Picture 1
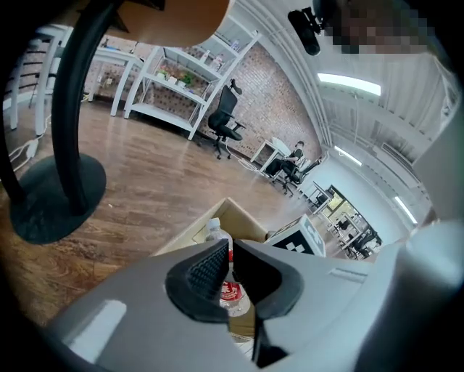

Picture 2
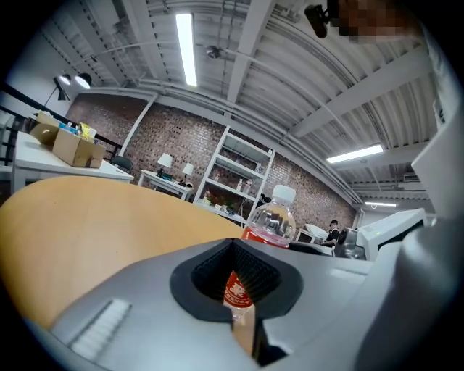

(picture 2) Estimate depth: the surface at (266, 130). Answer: roughly 223 cm
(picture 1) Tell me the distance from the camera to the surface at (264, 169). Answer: roughly 287 cm
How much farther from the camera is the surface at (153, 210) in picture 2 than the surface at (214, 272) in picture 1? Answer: 35 cm
